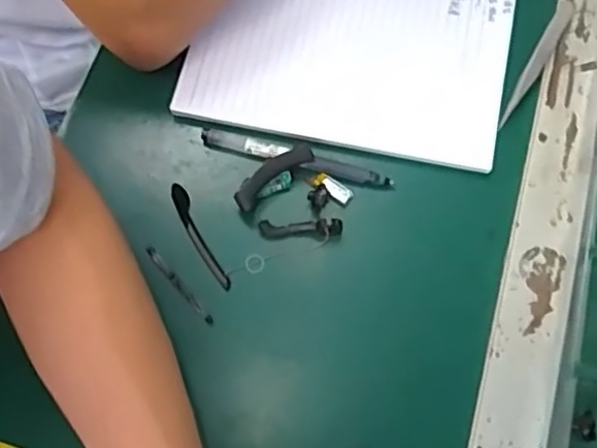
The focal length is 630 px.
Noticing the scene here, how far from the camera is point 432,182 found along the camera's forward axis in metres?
0.405

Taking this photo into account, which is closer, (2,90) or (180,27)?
(2,90)

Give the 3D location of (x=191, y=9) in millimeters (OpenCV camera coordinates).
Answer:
(-66, -131, 387)

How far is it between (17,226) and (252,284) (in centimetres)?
14.1

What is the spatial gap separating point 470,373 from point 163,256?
195mm

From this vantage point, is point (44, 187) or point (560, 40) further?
point (560, 40)

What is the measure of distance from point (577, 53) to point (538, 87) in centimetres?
4.1

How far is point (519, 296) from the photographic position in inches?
15.04

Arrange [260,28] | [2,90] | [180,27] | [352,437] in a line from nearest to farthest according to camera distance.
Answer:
[2,90] < [352,437] < [180,27] < [260,28]

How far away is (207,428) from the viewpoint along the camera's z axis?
355 millimetres

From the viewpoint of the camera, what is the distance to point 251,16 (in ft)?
1.448

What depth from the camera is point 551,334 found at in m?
0.376

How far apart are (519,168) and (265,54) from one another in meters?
0.184

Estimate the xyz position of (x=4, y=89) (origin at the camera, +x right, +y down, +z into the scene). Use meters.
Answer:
(-0.134, -0.061, 0.284)

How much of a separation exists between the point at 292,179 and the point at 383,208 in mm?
60

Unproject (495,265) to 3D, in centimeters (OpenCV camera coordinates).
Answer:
(11.9, 2.5, 38.9)

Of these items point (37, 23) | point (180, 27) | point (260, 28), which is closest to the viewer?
point (180, 27)

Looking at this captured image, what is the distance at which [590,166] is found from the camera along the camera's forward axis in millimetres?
407

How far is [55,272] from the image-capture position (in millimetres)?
326

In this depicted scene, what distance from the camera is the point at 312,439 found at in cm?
35.5

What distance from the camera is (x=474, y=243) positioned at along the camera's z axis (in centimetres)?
39.4

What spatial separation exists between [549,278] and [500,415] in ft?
0.289

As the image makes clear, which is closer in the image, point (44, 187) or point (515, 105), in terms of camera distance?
point (44, 187)
